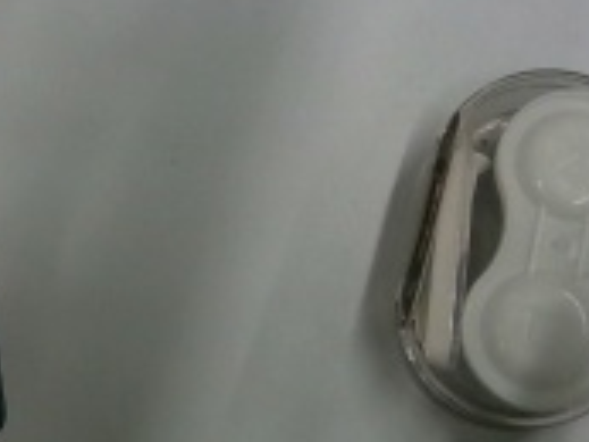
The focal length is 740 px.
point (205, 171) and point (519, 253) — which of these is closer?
point (519, 253)

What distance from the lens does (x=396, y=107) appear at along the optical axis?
0.15 m

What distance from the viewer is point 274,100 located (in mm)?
156

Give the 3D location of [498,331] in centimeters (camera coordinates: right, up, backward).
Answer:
(3.4, -1.9, -12.2)

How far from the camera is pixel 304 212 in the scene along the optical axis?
0.490ft

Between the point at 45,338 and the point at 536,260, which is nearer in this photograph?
the point at 536,260

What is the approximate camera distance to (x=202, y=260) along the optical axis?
0.15m

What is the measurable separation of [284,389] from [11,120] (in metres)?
0.08

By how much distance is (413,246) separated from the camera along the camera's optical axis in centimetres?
12.9

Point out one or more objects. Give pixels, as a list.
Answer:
- small clear oval case (536, 246)

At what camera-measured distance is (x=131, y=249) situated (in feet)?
0.49

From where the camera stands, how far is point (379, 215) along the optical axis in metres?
0.15

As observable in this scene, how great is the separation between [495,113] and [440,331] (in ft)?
0.13

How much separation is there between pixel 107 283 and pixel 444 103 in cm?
7.8

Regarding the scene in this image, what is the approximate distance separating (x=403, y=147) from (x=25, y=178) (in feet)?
0.26

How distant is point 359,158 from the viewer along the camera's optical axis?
15.1cm

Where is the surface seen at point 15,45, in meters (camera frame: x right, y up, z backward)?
(-0.062, 0.039, -0.165)
